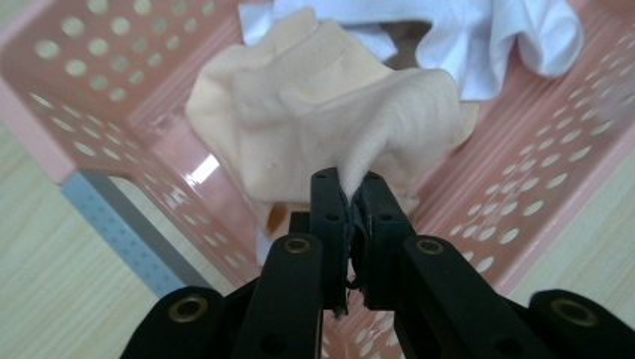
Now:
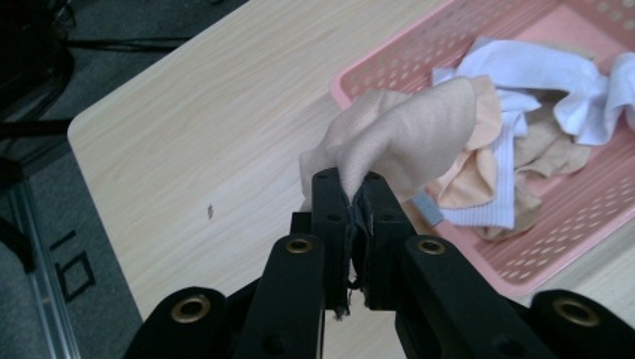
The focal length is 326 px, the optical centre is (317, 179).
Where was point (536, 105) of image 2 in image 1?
[390, 49]
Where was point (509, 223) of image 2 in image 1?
hidden
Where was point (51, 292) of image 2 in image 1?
out of view
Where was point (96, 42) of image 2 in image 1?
out of view
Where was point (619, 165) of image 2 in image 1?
[516, 123]
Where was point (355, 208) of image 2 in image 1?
on the gripper
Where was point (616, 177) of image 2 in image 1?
[513, 143]
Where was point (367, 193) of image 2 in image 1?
on the gripper
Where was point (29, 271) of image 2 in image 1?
out of view
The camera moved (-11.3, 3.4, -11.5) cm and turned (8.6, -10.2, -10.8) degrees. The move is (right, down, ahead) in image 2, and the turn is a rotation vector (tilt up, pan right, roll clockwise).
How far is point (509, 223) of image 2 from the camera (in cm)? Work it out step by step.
Same point in image 1: hidden, so can't triangulate
Estimated depth: about 26.7 cm
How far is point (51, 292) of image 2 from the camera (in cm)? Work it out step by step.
Same point in image 1: out of view, so can't triangulate
Estimated depth: about 105.8 cm
